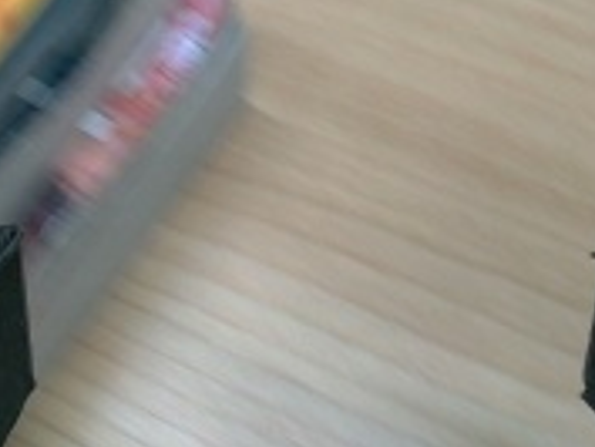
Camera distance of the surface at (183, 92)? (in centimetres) 14.4 cm
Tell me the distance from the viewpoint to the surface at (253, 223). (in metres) 0.154 m
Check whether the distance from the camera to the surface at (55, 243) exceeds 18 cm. no
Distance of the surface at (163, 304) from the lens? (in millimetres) 144 mm
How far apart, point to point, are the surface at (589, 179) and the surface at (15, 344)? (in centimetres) 12.5 cm
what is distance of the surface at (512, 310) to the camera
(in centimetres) 14.4 cm
